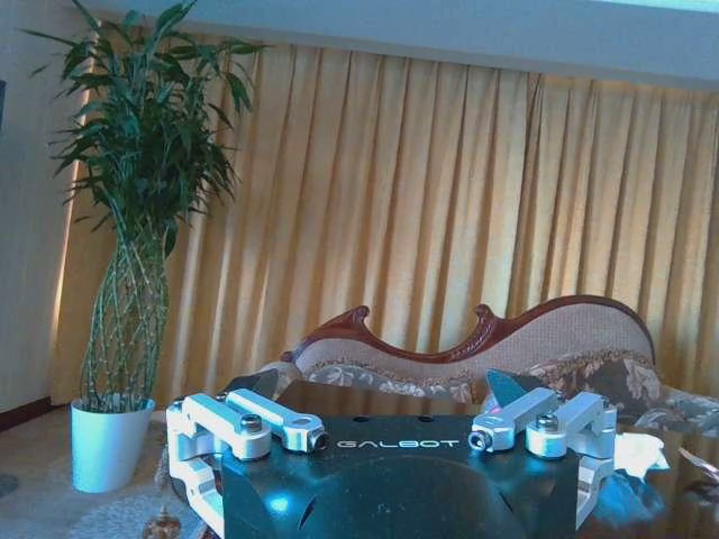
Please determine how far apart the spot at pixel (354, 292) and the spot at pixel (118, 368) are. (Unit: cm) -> 127
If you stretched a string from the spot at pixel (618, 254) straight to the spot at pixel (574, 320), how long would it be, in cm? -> 87
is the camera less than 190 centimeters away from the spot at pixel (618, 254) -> No
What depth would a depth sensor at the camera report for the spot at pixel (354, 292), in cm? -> 260
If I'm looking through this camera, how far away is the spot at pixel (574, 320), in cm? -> 201
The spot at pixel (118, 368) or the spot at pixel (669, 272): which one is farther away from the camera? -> spot at pixel (669, 272)
